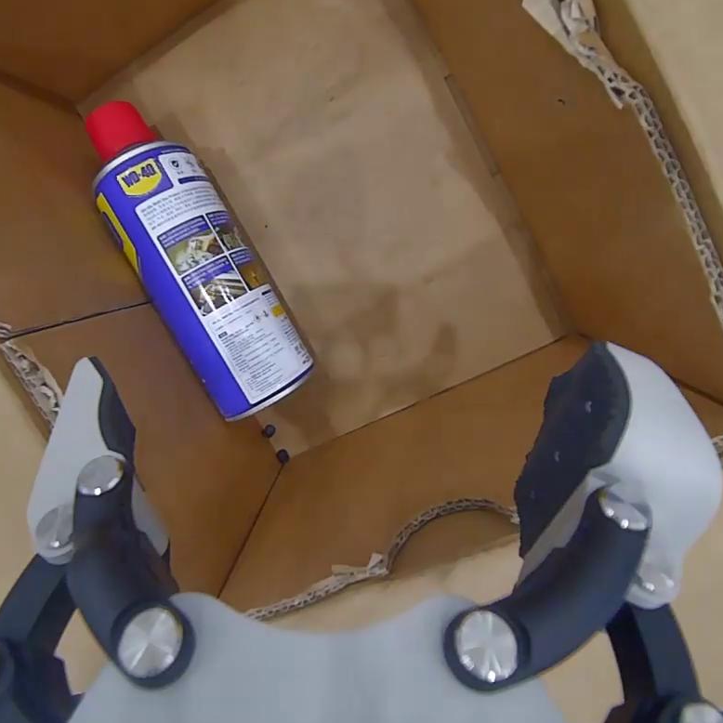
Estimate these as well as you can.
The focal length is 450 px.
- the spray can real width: 0.06 meters
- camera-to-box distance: 0.13 meters
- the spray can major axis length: 0.19 meters
